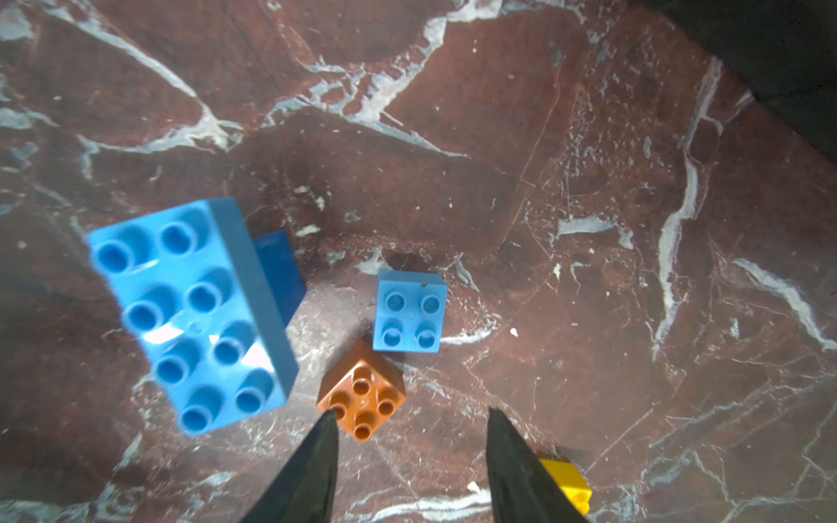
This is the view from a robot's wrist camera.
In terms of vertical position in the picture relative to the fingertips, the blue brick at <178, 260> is further up.
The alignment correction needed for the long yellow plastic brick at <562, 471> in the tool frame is 9.4 cm right and 10.8 cm down.
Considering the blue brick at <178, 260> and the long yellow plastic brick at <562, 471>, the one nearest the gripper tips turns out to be the blue brick.
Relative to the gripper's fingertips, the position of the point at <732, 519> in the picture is lower.
